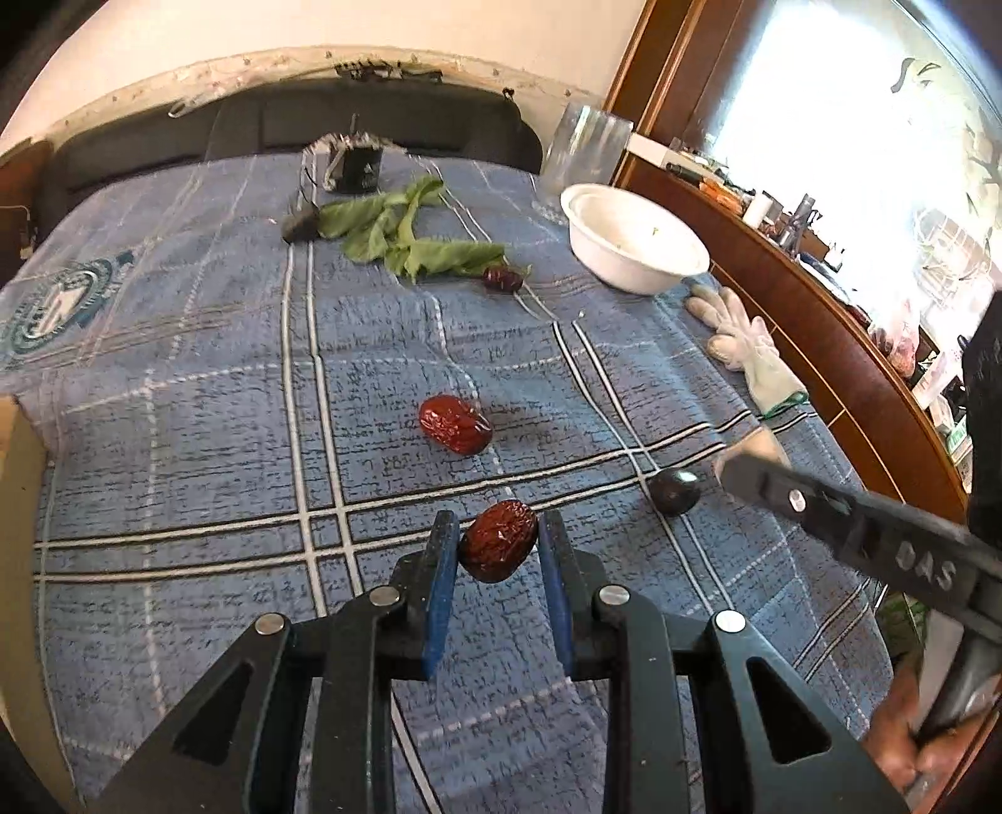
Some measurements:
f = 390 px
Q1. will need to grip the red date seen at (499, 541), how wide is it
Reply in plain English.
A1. About 20 mm, judging by the image.

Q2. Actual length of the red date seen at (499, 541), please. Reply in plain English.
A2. Best guess, 29 mm.

